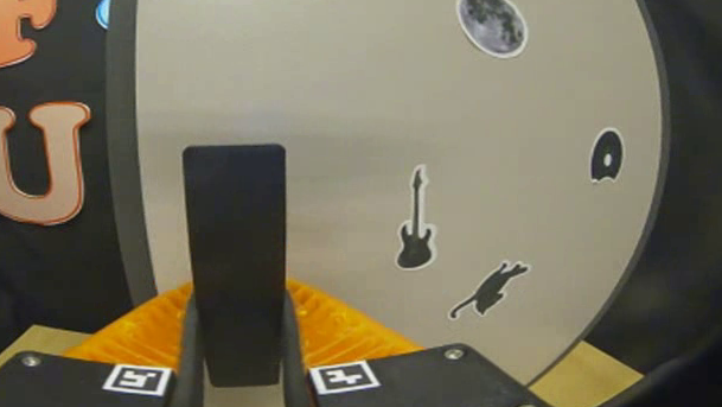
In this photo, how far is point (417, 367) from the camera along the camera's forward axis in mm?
85

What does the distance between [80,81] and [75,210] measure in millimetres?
309

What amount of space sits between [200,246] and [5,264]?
789 millimetres

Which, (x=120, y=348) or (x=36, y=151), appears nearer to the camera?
(x=120, y=348)

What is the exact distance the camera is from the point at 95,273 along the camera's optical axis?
2.042ft

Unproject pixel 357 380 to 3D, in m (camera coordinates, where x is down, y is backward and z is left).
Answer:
(0.050, -0.079, -0.004)

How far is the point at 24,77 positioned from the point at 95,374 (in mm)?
749

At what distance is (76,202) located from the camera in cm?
55.3

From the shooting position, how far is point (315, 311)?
12.9 centimetres

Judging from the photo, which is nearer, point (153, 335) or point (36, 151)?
point (153, 335)

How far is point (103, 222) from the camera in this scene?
59.9 cm

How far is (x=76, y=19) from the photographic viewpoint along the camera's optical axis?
0.452 m

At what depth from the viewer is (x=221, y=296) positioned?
4.85 inches

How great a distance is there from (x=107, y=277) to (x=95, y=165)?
0.299 metres

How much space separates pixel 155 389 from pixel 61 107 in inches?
28.02

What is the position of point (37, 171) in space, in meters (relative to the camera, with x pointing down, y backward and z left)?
(-0.051, -0.487, 0.621)

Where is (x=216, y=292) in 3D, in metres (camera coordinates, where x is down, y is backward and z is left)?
(0.039, -0.122, 0.051)

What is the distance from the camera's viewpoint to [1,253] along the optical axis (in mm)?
465

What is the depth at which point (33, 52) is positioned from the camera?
414 millimetres

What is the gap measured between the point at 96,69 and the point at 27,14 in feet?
0.765
